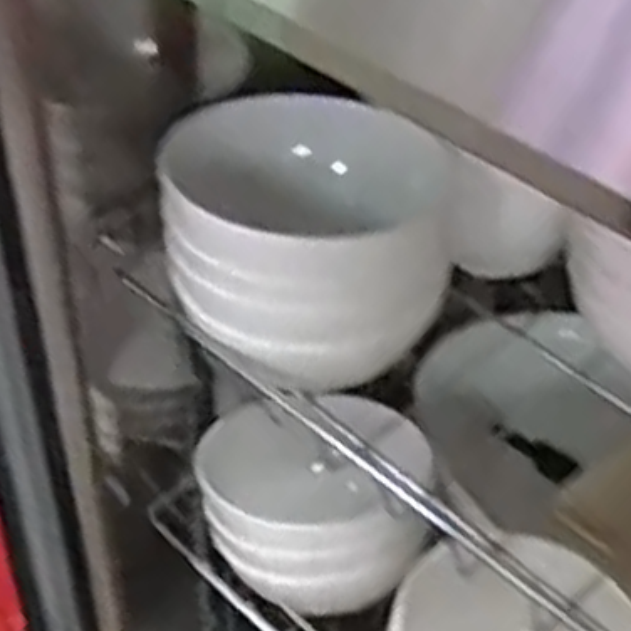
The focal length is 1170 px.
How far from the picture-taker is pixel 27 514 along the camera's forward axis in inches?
22.61

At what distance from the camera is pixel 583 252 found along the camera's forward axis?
0.51 metres

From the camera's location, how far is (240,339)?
0.48m

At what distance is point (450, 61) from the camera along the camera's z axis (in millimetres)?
734

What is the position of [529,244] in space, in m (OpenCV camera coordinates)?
(0.100, -0.033, 0.546)

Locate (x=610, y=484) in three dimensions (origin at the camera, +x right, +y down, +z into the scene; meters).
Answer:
(0.169, 0.097, 0.667)

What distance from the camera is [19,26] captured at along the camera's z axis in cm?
43.2

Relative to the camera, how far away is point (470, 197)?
50.2 cm

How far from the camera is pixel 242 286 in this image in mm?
468

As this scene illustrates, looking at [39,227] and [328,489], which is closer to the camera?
[39,227]

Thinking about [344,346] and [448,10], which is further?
[448,10]

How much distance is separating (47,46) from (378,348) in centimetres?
17.9

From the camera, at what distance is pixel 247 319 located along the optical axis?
0.47m

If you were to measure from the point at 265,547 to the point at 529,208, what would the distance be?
207 mm

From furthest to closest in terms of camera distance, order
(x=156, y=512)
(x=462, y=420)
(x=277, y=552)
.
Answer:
1. (x=462, y=420)
2. (x=156, y=512)
3. (x=277, y=552)

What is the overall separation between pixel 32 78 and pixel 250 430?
252 mm

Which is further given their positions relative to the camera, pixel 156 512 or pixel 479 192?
pixel 156 512

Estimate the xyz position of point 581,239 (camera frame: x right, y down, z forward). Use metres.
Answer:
(0.116, -0.033, 0.511)

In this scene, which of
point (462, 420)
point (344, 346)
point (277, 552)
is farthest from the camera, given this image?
point (462, 420)

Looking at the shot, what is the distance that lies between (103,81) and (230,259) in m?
0.16

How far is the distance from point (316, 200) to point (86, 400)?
0.522 feet

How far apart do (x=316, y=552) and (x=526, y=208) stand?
0.20 m

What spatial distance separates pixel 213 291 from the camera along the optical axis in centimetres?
47.5
